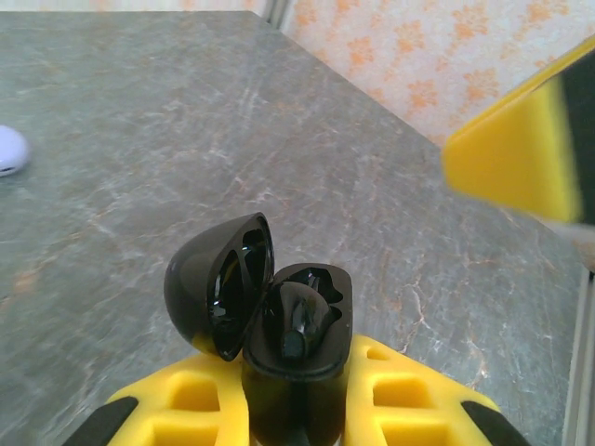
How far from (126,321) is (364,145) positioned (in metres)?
0.38

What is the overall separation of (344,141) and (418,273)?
21.1cm

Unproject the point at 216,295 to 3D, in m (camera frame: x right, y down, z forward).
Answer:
(-0.014, 0.013, 0.067)

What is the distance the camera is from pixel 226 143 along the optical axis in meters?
0.40

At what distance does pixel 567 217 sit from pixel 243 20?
688 mm

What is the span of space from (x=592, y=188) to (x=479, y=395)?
0.192 feet

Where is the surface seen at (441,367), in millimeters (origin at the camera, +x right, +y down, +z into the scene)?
(124, 120, 304)

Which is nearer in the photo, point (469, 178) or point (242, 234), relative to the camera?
point (242, 234)

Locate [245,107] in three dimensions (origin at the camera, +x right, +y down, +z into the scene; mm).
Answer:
(-60, -148, 464)

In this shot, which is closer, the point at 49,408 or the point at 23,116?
the point at 49,408

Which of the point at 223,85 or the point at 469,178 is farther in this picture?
the point at 223,85

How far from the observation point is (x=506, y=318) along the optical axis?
0.37m

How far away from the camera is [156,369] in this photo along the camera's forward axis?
0.23 m

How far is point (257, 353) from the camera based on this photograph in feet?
0.21

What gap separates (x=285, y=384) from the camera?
0.06m

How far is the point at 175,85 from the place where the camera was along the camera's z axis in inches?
17.33

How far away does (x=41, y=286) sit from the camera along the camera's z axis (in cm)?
23.4

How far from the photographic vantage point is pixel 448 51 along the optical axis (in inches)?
22.82

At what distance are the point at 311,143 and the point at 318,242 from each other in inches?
6.45

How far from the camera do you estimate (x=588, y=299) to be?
48.1cm

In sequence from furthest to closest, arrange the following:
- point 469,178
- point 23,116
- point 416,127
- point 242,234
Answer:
1. point 416,127
2. point 23,116
3. point 469,178
4. point 242,234

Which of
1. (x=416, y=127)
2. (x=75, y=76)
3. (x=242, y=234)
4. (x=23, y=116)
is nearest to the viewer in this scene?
(x=242, y=234)

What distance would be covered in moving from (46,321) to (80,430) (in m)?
0.21
